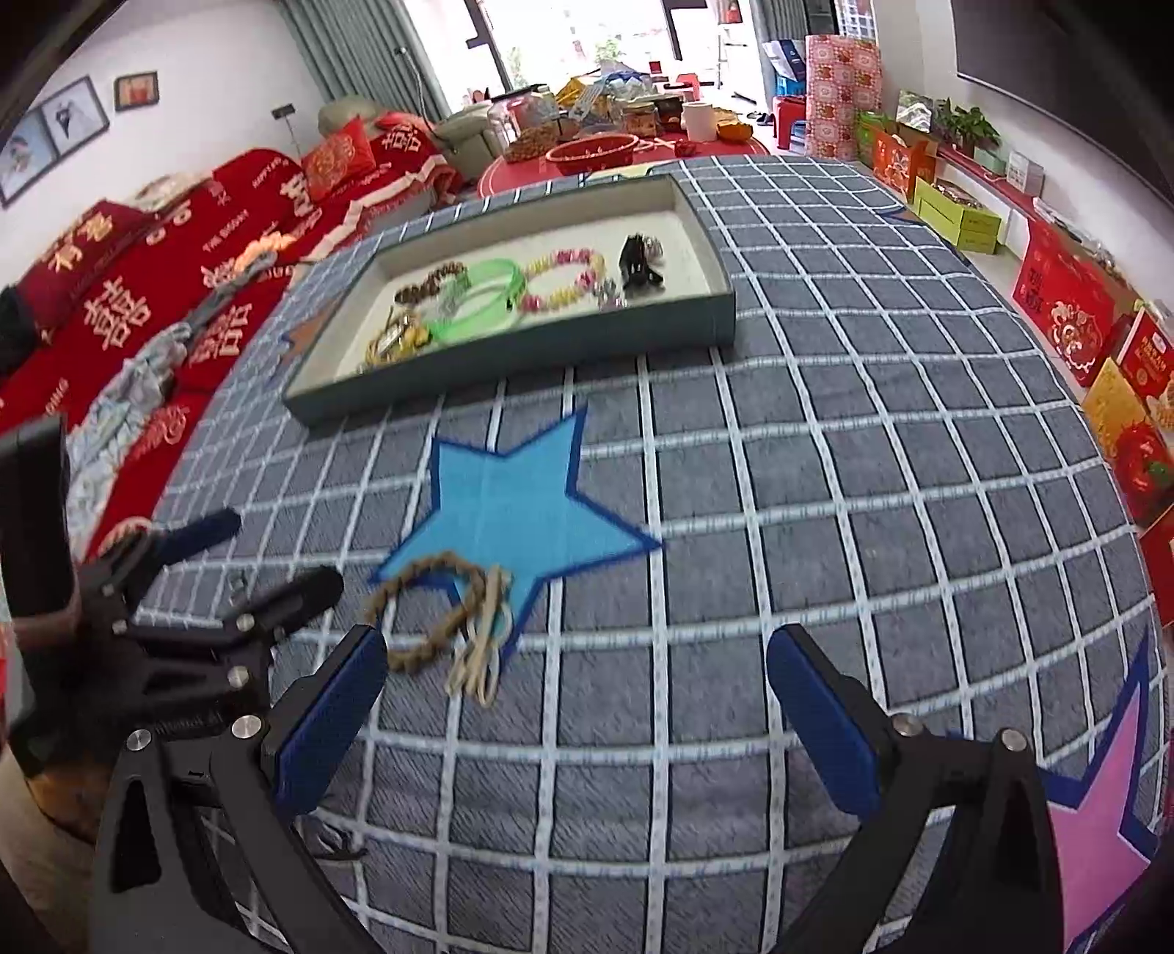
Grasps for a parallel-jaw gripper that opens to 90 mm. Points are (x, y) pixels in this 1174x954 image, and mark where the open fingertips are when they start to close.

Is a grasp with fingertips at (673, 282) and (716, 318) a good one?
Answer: No

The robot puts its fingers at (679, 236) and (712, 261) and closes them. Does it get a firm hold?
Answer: No

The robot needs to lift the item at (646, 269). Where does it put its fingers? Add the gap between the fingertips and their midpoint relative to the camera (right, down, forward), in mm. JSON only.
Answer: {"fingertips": [[605, 280], [675, 270]], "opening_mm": 46, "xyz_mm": [42, -145, 261]}

